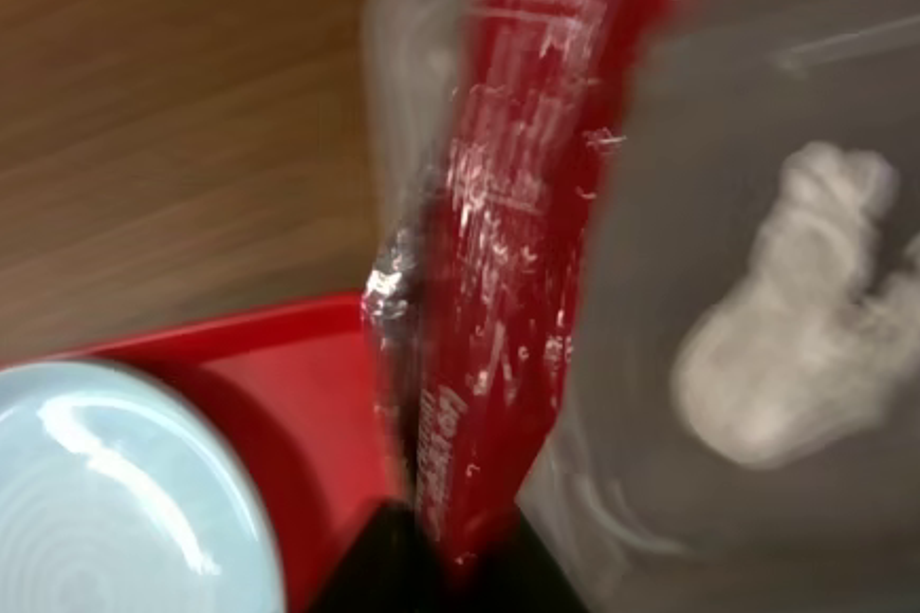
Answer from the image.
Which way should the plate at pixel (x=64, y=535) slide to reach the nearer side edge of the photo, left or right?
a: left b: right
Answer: a
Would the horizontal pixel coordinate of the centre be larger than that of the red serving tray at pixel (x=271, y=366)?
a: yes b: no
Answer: a
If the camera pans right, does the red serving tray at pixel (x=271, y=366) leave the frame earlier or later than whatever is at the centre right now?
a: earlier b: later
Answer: a
